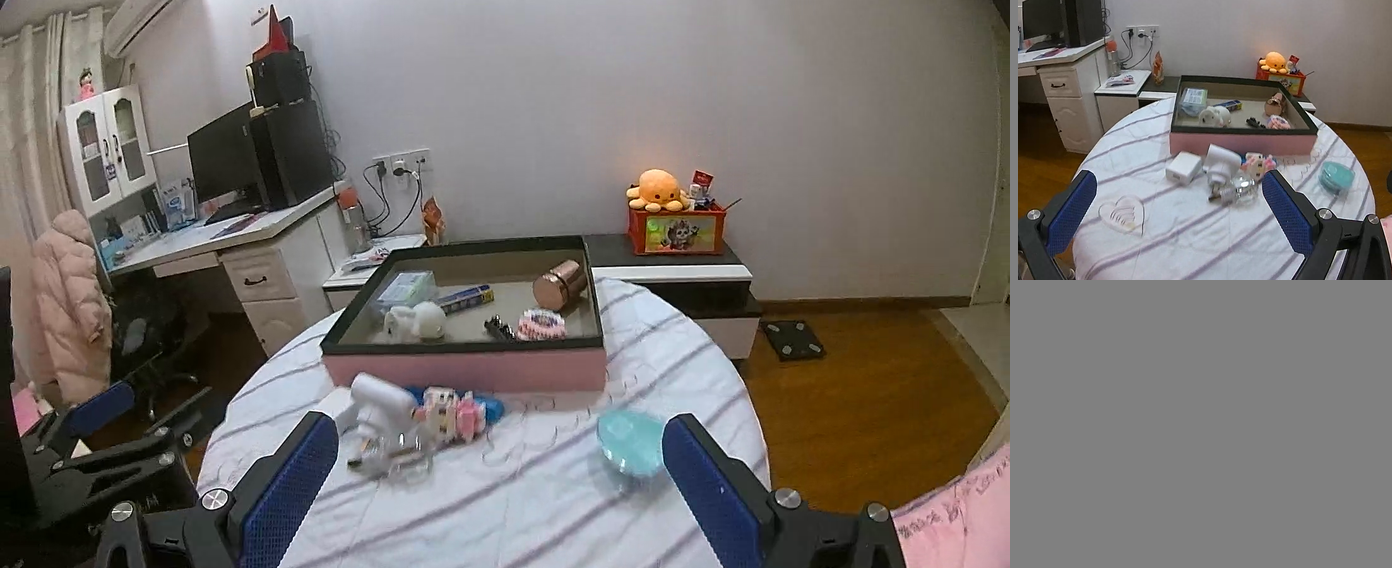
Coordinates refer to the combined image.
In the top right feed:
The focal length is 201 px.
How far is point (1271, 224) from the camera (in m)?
0.22
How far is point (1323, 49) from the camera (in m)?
1.24
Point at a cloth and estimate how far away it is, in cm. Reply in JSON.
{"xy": [1189, 251], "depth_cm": 20.1}
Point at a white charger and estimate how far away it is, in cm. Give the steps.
Position in the image: (1183, 168)
Endpoints: (1171, 181), (1197, 155)
Size in the image = √((1197 − 1171)² + (181 − 155)²) = 37 px
Actual size ≈ 5.9 cm
Distance from the camera = focal length × actual size ÷ size in the image = 201 × 5.9 ÷ 37 = 32.1 cm
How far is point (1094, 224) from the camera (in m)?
0.23
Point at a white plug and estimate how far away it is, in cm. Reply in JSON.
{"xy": [1221, 160], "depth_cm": 28.6}
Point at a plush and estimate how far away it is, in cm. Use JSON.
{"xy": [1275, 62], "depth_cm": 117.6}
